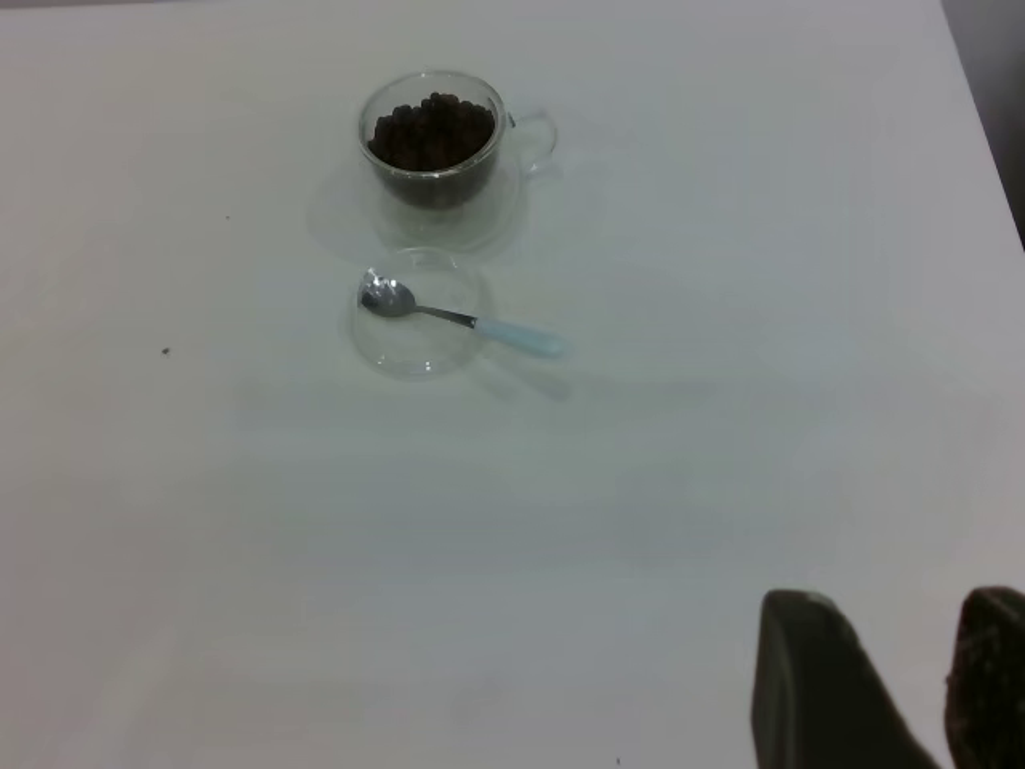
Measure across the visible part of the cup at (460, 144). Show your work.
Actual size ≈ 8.0 cm
Edges: (426, 70), (482, 190)
Apparent size = √((482 − 426)² + (190 − 70)²) = 132 px
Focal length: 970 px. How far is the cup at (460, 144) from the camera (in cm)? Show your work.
Depth = focal length × actual size / apparent size = 970 × 8.0 / 132 = 58.8 cm
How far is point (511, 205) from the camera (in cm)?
62.3
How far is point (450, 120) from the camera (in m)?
0.578
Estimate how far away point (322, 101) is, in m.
0.681
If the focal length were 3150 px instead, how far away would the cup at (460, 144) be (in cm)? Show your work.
Depth = focal length × actual size / apparent size = 3150 × 8.0 / 132 = 190.9 cm
